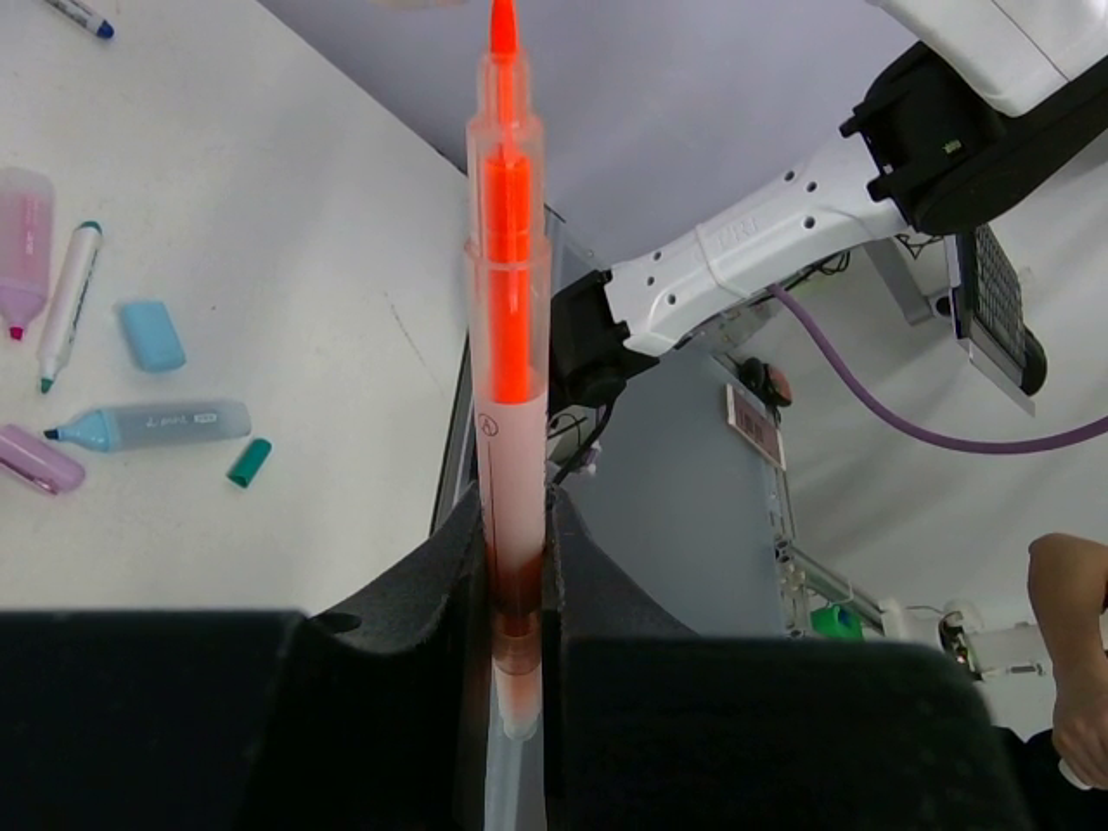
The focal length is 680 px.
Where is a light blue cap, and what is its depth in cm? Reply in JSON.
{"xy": [148, 324], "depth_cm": 38.8}
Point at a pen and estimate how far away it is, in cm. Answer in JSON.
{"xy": [66, 303], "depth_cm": 36.3}
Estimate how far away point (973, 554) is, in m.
1.62
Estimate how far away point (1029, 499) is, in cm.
143.8
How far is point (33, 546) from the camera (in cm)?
31.8
